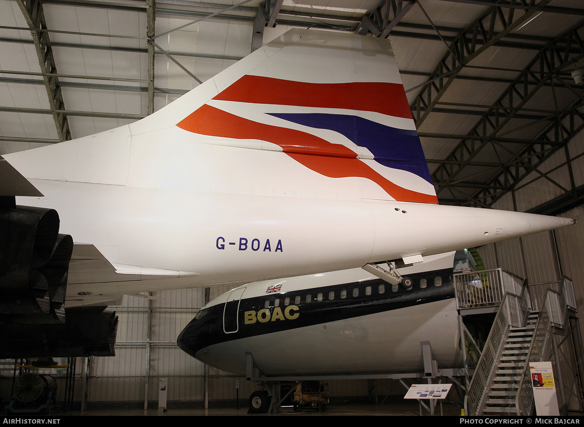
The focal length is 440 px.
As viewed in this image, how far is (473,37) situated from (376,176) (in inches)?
388

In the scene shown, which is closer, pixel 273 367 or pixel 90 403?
pixel 273 367

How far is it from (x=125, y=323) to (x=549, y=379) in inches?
733

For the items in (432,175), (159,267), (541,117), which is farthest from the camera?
(432,175)

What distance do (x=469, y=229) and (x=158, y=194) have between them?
150 inches

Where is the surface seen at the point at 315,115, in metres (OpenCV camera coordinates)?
(0.31, -1.30, 5.86)

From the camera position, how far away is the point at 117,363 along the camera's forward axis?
20.3 m

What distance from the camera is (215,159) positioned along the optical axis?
5414 millimetres

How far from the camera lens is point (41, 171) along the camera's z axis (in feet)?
16.6

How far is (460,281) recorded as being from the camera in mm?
10742

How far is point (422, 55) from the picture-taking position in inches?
573

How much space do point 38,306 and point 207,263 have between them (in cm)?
183

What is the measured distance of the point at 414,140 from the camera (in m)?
6.18

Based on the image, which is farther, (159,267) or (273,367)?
(273,367)

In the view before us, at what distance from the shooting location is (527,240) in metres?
20.2

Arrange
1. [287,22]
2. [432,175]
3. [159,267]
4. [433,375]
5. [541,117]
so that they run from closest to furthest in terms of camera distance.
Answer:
[159,267] < [433,375] < [287,22] < [541,117] < [432,175]

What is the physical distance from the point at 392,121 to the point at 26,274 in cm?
482

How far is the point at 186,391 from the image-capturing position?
807 inches

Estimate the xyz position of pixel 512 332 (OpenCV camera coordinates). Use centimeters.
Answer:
(549, 296, 1091)

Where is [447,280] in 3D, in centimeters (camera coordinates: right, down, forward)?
(383, 165, 1084)

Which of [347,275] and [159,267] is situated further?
[347,275]

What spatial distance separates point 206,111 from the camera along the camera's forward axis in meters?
5.56

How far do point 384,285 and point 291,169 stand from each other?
671 cm
